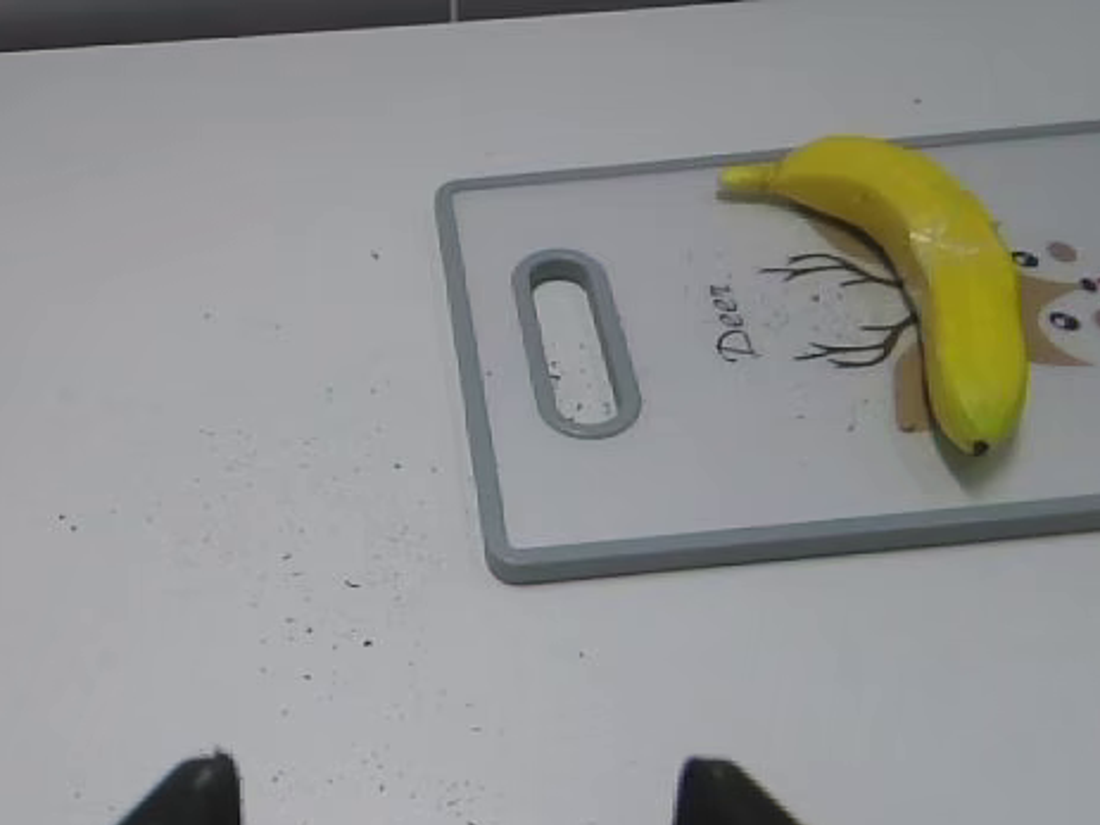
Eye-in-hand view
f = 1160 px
grip width for the slot handle (centimeters): 4.1
farther object (the cutting board | the slot handle): slot handle
